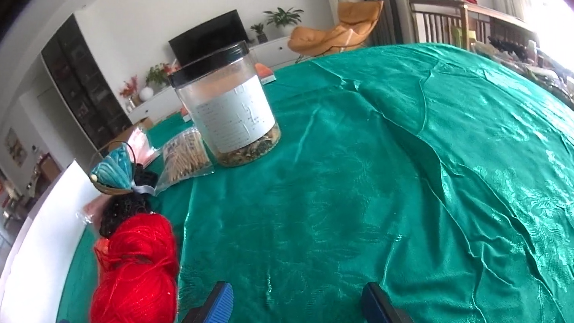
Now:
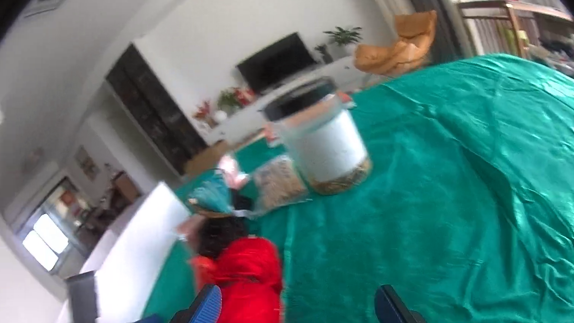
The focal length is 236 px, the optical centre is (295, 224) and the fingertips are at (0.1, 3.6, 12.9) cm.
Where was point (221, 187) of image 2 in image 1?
[122, 161]
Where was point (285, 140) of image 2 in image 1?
[189, 107]
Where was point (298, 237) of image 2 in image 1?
[197, 212]
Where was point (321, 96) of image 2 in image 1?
[231, 61]
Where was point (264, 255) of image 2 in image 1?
[157, 232]
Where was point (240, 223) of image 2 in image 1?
[143, 200]
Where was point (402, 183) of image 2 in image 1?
[311, 153]
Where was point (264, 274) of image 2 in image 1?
[155, 253]
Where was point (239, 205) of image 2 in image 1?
[142, 181]
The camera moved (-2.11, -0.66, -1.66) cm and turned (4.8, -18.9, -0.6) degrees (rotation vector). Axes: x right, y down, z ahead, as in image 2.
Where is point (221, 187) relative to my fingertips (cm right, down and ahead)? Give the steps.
In image 1: (122, 161)
Lens distortion: too large to triangulate
Depth by eye ≈ 26.6 cm
Right of the camera ≈ -8.8 cm
Down from the camera ≈ -4.4 cm
From the fingertips = (right, down, depth) − fingertips = (-8.8, -4.4, 26.6) − (0.1, 3.6, 12.9) = (-8.9, -8.0, 13.7) cm
Between the fingers? no
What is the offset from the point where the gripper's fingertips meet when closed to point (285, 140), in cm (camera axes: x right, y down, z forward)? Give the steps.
In image 1: (189, 107)
Lens distortion: too large to triangulate
Depth by eye ≈ 22.5 cm
Right of the camera ≈ -1.0 cm
Down from the camera ≈ -8.4 cm
From the fingertips = (right, down, depth) − fingertips = (-1.0, -8.4, 22.5) − (0.1, 3.6, 12.9) = (-1.1, -12.0, 9.6) cm
Between the fingers? no
